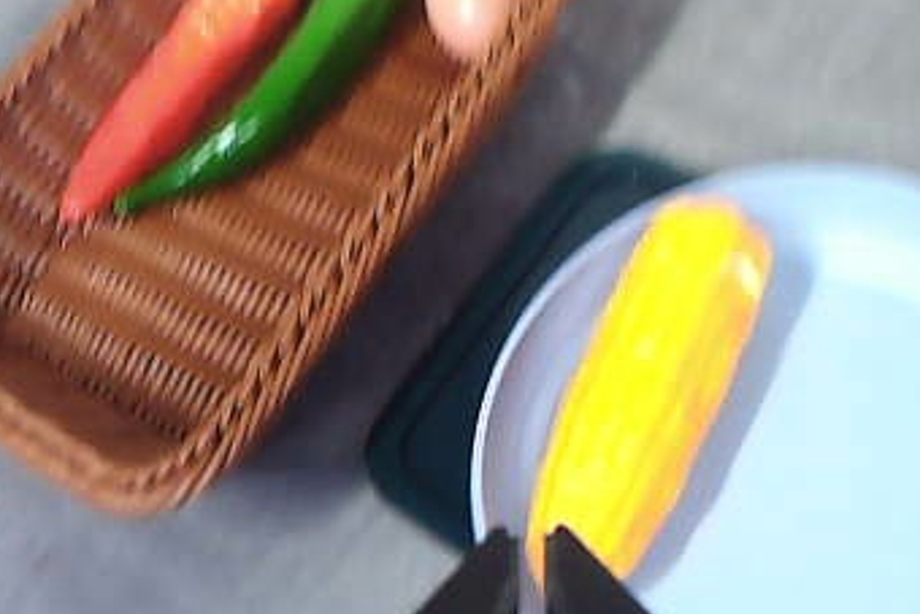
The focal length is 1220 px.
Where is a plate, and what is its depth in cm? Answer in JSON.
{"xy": [910, 542], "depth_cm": 36.6}
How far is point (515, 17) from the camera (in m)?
0.445
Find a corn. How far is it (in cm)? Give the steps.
Pixel: (650, 382)
Opposite edges: (579, 368), (710, 427)
Size in pixels = √((710 − 579)² + (427 − 368)²) = 144 px
Physical size ≈ 4.5 cm
Depth = focal length × physical size ÷ size in pixels = 1220 × 4.5 ÷ 144 = 38.1 cm
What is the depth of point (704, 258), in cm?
38.3
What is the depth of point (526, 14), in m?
0.449
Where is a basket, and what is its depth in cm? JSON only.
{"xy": [128, 352], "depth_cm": 47.1}
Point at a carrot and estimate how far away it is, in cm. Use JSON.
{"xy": [242, 1], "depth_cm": 50.3}
